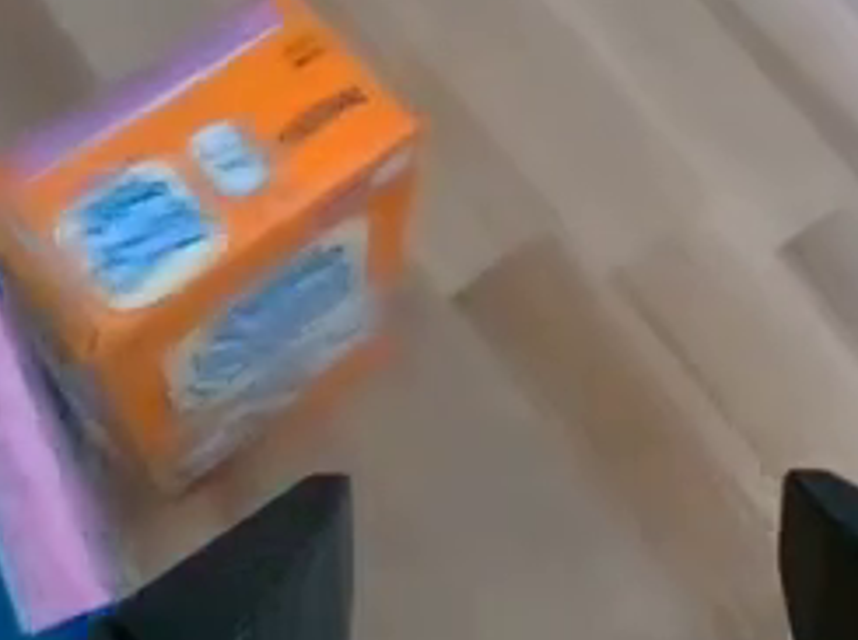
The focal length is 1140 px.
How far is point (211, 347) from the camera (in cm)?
22.2
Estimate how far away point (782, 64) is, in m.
0.375
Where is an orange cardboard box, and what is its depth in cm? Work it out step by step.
Location: (225, 232)
Edges: (44, 347), (418, 127)
Size in pixels = √((418 − 44)² + (347 − 127)²) = 434 px
Physical size ≈ 7.6 cm
Depth = focal length × physical size ÷ size in pixels = 1140 × 7.6 ÷ 434 = 20.0 cm
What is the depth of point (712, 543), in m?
0.314
